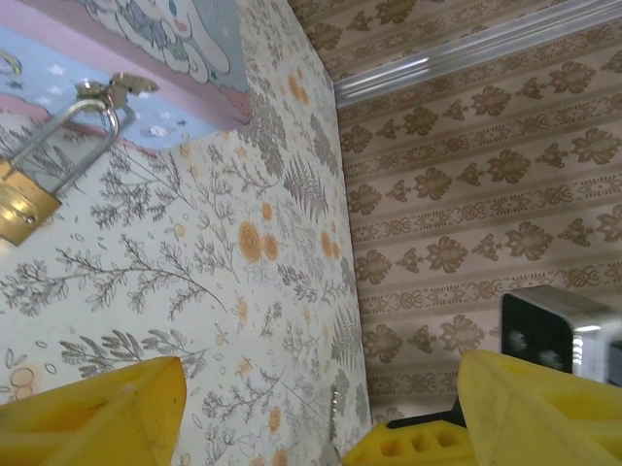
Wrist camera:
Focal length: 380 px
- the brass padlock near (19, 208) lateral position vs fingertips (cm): left 12.5
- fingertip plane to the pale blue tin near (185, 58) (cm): 14.0
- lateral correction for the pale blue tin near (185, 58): left
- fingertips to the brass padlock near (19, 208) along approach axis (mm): 76
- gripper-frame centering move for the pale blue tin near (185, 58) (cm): left 6.8, then up 6.9
